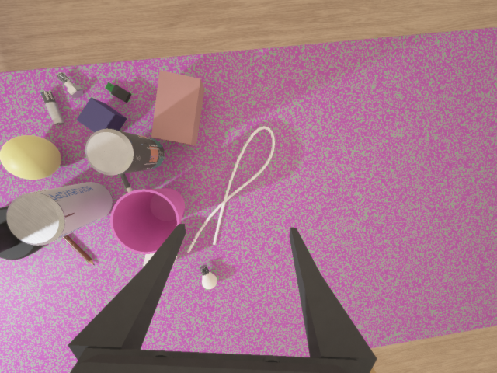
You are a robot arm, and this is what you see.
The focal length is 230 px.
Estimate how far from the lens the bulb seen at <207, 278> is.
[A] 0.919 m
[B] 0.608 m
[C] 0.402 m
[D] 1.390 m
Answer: [C] 0.402 m
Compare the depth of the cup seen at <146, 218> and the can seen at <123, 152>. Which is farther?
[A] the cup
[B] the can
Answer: [A] the cup
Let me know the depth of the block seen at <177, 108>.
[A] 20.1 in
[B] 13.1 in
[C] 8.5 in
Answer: [B] 13.1 in
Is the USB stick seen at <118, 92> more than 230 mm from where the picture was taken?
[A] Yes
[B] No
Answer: [A] Yes
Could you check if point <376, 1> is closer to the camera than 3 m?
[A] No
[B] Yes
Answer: [B] Yes
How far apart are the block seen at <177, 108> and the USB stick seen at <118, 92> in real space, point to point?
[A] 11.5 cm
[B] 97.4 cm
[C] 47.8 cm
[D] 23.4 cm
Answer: [A] 11.5 cm
